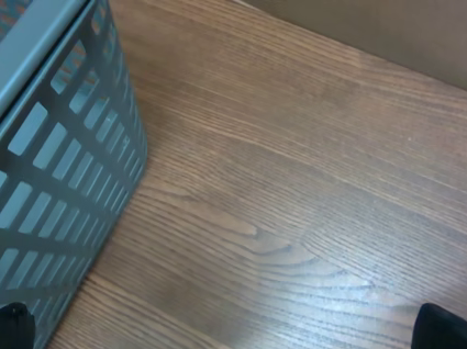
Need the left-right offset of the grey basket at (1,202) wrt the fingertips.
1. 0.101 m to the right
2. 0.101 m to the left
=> 2.
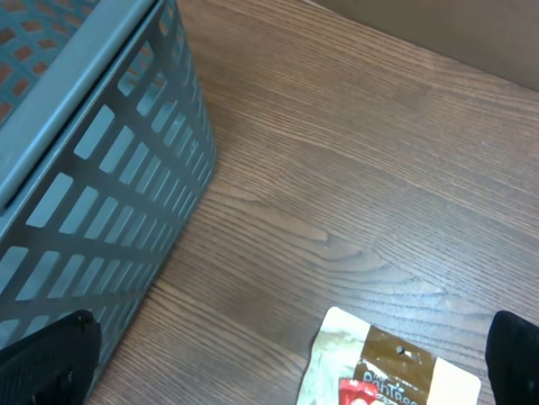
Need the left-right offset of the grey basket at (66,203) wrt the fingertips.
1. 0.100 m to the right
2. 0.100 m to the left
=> 2.
